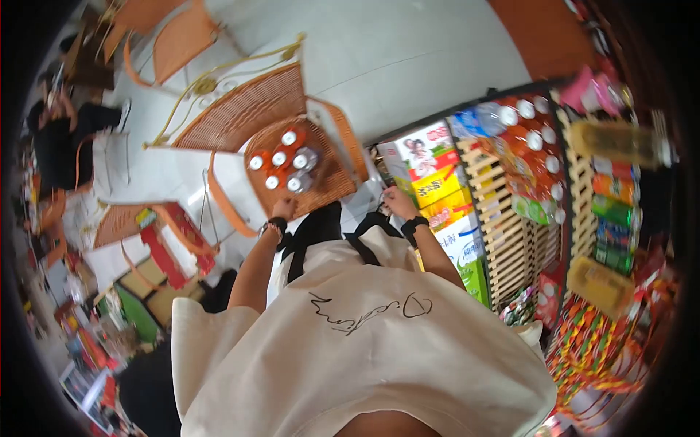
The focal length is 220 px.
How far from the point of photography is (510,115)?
1.148 ft

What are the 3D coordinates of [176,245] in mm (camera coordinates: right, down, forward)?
(-963, 178, 979)

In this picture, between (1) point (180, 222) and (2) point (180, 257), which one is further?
(2) point (180, 257)

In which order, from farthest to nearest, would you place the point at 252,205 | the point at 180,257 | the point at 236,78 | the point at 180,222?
the point at 252,205 → the point at 180,257 → the point at 180,222 → the point at 236,78

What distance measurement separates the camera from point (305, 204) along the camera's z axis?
3.135 ft

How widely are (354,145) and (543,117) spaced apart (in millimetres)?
634

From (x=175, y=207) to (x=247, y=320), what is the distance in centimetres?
99.8

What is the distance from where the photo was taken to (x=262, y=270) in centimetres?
41.9

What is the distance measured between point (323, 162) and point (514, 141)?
2.318ft

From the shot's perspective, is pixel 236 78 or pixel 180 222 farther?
pixel 180 222

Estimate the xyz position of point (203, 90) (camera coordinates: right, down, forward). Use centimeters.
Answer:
(-31.4, -26.9, 35.4)

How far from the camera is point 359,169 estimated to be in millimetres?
762

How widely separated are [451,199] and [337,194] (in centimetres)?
46.4

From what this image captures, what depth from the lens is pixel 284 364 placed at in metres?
0.158

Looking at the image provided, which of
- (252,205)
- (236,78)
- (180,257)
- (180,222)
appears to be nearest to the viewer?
(236,78)

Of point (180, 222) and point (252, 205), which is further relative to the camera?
point (252, 205)

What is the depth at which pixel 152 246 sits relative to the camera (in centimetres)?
87.2

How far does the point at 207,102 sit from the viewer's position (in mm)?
403

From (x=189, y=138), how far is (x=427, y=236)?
676 millimetres

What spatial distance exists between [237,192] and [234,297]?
118.0 centimetres

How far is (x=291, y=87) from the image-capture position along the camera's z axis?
53.4 centimetres

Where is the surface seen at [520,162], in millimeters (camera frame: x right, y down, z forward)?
(493, -147, 488)

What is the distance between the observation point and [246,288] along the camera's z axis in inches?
14.30
